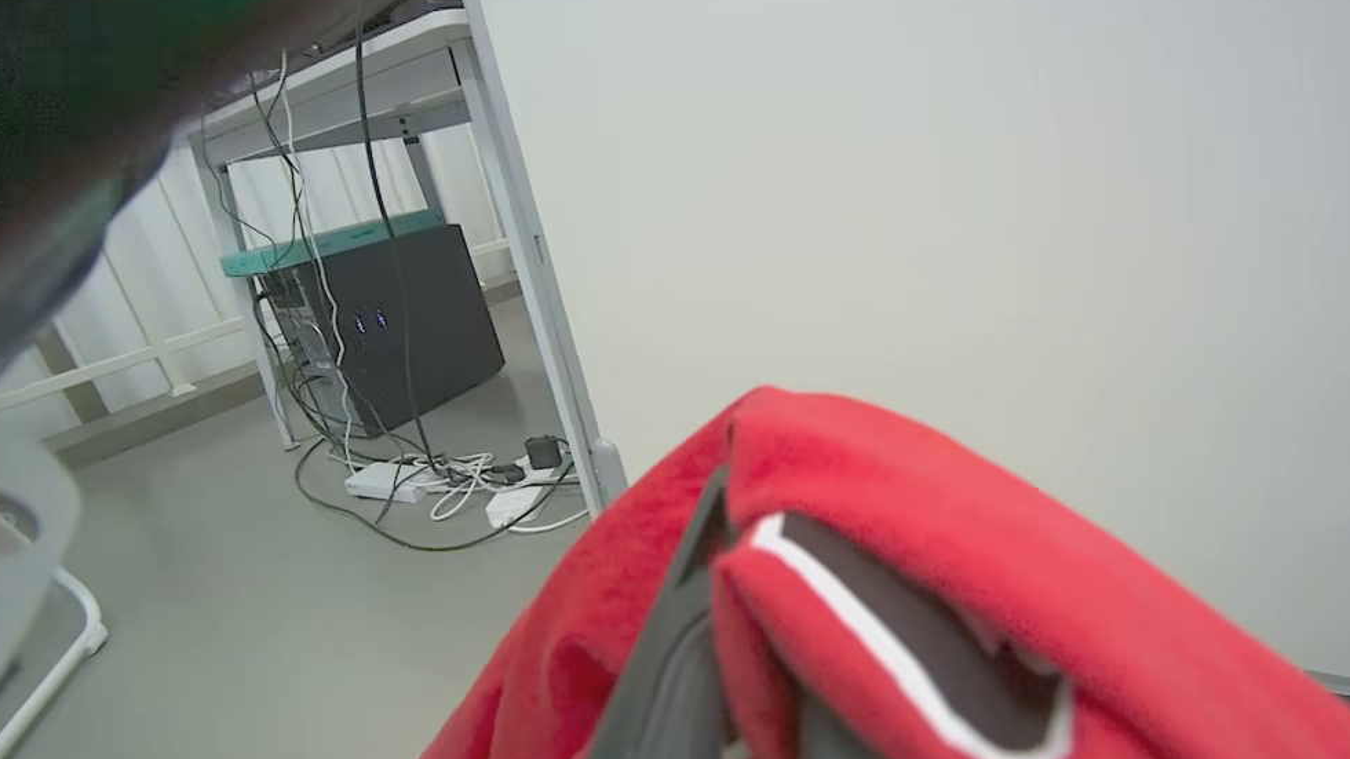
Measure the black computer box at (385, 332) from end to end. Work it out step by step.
Actual span ≈ 58.1 cm
Opposite edges: (293, 362), (483, 301)
Apparent span = √((483 - 293)² + (362 - 301)²) = 200 px
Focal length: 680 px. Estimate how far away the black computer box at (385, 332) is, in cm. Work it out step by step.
Depth = focal length · actual span / apparent span = 680 · 58.1 / 200 = 197.5 cm
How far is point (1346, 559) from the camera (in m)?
0.541
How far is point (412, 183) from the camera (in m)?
2.065
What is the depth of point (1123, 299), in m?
0.534
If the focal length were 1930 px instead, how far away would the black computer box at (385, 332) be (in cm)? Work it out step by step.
Depth = focal length · actual span / apparent span = 1930 · 58.1 / 200 = 560.7 cm
